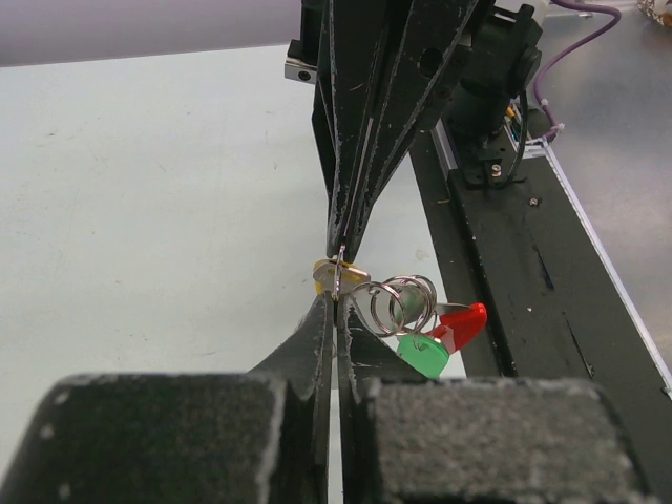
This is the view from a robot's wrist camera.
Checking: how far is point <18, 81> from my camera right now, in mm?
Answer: 608 mm
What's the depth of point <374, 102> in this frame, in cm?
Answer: 15 cm
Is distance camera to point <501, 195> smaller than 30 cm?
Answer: no
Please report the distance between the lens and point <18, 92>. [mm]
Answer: 591 mm
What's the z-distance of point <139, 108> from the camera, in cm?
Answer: 56 cm
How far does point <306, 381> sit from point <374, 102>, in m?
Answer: 0.11 m
